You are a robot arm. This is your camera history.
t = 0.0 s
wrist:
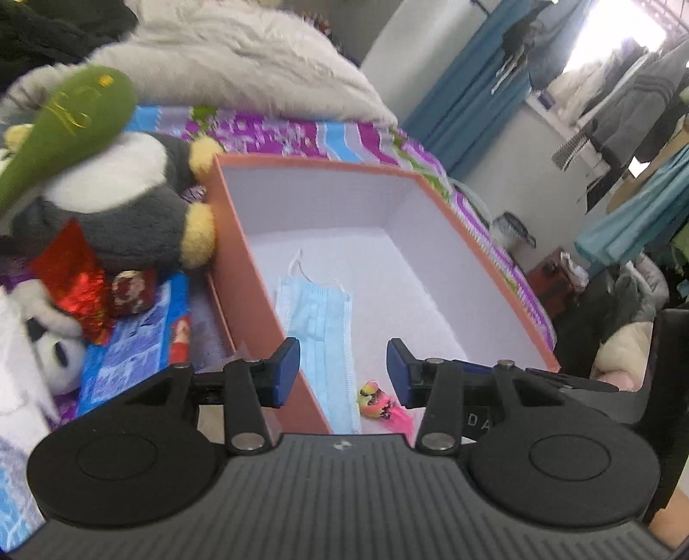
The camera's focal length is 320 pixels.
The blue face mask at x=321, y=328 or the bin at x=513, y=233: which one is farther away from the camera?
the bin
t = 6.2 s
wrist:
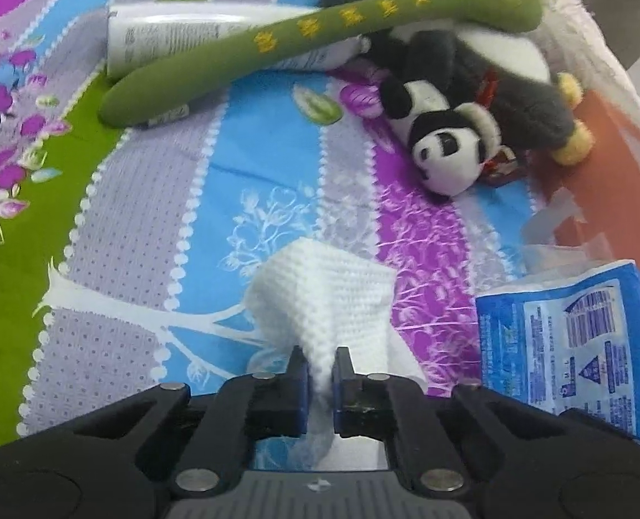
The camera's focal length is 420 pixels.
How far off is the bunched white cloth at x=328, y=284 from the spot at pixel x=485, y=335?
roughly 12.5 centimetres
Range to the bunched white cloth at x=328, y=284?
roughly 14.7 centimetres
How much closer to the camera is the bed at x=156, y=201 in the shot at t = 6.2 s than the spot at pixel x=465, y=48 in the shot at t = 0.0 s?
152.2 centimetres
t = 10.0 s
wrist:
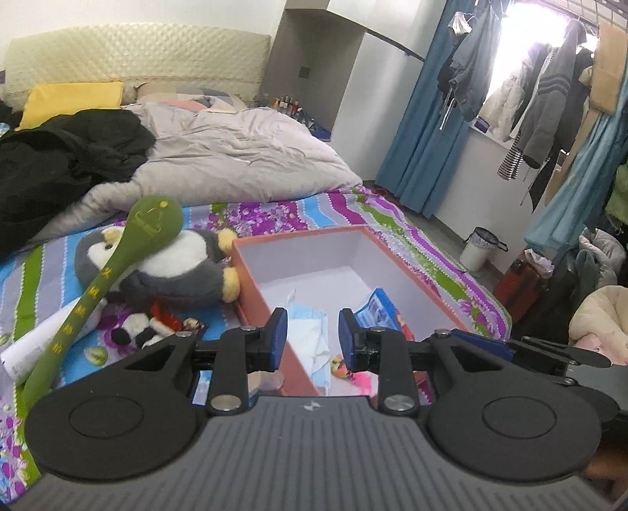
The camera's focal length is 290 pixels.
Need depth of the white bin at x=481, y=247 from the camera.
roughly 193.4 centimetres
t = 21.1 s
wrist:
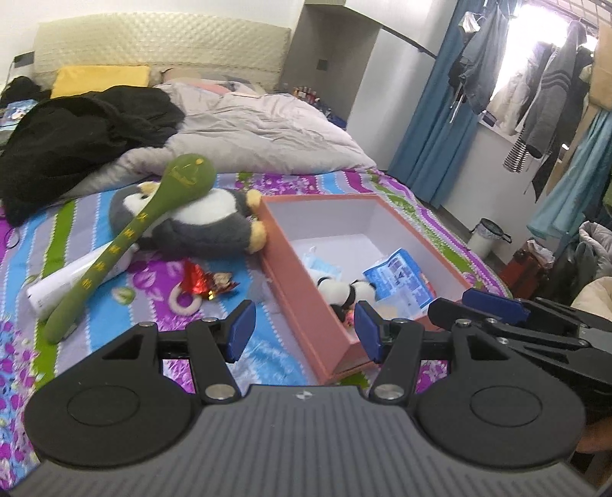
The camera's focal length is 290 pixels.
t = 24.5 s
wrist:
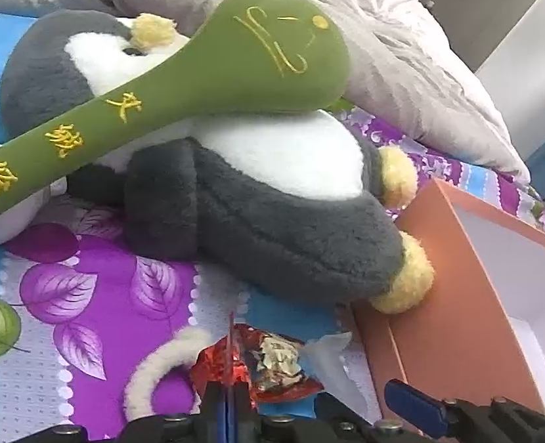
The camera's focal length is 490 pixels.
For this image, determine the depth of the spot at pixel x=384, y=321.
roughly 35.5 centimetres
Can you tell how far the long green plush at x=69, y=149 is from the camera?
roughly 22.4 centimetres
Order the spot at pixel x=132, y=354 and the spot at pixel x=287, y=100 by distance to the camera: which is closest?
the spot at pixel x=132, y=354
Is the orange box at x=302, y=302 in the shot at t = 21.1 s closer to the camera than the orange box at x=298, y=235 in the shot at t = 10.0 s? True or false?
true
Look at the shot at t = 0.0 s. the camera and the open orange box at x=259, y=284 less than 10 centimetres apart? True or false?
false
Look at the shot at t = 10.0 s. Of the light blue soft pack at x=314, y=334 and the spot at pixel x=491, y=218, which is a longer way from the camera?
the spot at pixel x=491, y=218
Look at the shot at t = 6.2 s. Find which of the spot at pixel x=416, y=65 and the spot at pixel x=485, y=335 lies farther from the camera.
the spot at pixel x=416, y=65
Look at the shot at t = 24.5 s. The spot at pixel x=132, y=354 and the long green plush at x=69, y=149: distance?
roughly 11.7 centimetres
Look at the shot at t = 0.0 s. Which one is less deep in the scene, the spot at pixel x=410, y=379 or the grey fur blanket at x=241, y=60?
the spot at pixel x=410, y=379
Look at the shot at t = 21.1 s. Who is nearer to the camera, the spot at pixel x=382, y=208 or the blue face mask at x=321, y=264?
the blue face mask at x=321, y=264
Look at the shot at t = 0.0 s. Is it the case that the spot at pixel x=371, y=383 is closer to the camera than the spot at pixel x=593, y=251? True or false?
true
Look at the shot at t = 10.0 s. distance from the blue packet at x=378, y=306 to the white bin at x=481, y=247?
roughly 181.2 centimetres
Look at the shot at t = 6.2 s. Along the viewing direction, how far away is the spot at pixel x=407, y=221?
roughly 29.3 centimetres
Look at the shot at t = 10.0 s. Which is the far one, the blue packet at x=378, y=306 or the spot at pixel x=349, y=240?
the spot at pixel x=349, y=240
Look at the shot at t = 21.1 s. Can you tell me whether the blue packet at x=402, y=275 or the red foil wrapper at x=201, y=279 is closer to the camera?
the red foil wrapper
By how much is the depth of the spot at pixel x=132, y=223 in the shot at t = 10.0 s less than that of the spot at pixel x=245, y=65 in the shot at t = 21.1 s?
129.4 centimetres
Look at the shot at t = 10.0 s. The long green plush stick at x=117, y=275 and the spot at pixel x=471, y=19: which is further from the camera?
the spot at pixel x=471, y=19
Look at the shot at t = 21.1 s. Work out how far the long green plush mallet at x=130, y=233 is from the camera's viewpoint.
roughly 41.0 centimetres
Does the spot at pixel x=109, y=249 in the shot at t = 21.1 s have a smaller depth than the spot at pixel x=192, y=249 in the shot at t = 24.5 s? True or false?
false
